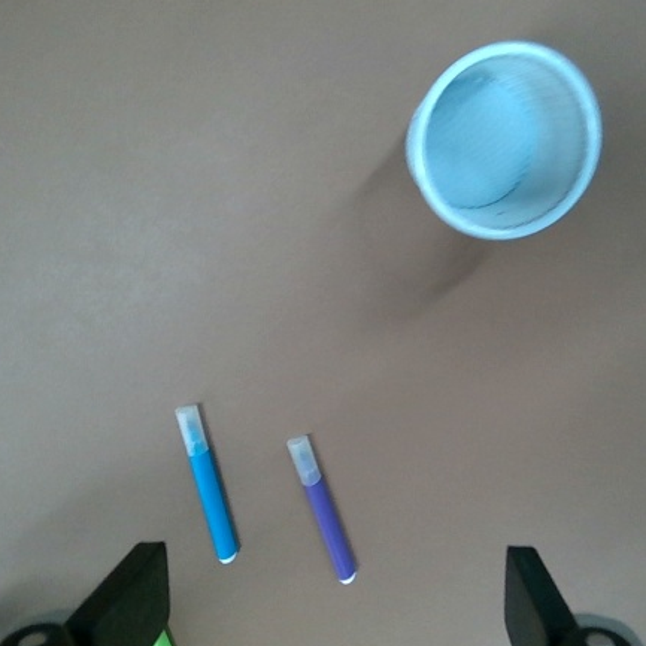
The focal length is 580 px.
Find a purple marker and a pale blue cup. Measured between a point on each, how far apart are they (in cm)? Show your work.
Purple marker: at (299, 446), depth ≈ 42.3 cm
Pale blue cup: at (505, 133), depth ≈ 36.1 cm
Gap in the image plane ≈ 24.8 cm
Depth gap = 42.3 - 36.1 = 6.2 cm
Distance = √(gap in the image plane² + depth gap²) = √(24.8² + 6.2²) = 25.6 cm
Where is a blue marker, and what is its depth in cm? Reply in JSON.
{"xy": [190, 419], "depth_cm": 41.3}
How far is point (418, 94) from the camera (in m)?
0.36
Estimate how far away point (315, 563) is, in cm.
46.6
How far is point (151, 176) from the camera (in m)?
0.37
